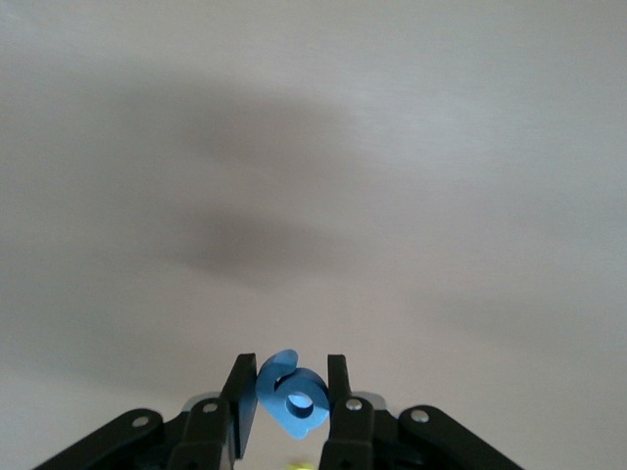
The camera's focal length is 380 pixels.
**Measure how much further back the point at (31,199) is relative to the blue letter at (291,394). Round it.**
14 centimeters

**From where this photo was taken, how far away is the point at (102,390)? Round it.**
34 centimeters

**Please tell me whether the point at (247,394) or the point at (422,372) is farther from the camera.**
the point at (422,372)

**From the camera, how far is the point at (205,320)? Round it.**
31 centimeters

